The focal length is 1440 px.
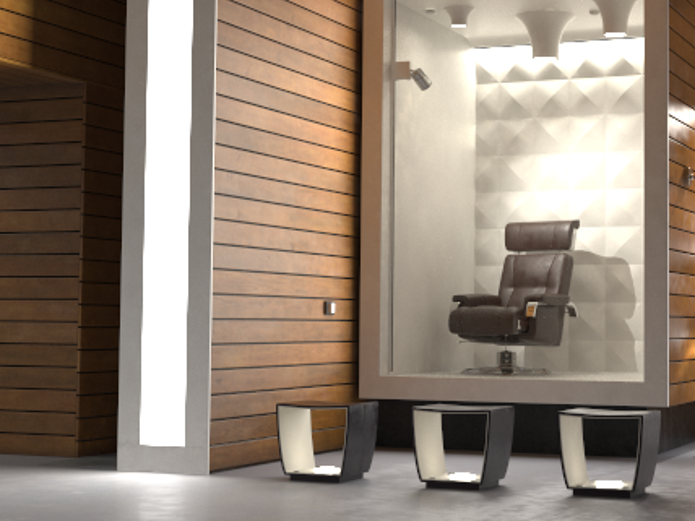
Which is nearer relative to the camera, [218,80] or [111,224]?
[218,80]

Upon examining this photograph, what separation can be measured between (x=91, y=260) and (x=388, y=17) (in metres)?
2.46

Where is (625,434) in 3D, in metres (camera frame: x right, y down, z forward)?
(1.69, 1.06, 8.65)

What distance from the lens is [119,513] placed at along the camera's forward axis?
20.2ft

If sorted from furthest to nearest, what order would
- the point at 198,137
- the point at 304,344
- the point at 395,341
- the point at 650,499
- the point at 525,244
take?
1. the point at 525,244
2. the point at 395,341
3. the point at 304,344
4. the point at 198,137
5. the point at 650,499

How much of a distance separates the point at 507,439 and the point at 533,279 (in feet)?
9.76

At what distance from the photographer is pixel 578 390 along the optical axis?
8.59 m

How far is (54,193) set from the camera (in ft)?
28.8

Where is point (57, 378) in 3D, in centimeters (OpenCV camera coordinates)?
(-171, 70, 871)

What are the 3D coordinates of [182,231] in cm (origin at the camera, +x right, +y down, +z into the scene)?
(-88, -16, 780)

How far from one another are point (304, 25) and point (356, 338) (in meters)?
2.04

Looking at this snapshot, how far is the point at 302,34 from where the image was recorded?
8664 millimetres

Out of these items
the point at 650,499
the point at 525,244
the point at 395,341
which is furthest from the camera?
the point at 525,244

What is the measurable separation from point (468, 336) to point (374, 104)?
1.75 meters

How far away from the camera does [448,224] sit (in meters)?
10.3

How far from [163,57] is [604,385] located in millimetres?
3199

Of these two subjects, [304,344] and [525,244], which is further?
[525,244]

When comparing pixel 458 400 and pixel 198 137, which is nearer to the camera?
pixel 198 137

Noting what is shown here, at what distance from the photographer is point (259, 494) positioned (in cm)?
681

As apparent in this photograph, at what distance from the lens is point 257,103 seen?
817 centimetres

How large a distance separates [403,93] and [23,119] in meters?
2.43

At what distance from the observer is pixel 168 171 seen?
786cm

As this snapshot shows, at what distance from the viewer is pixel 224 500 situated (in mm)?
6573
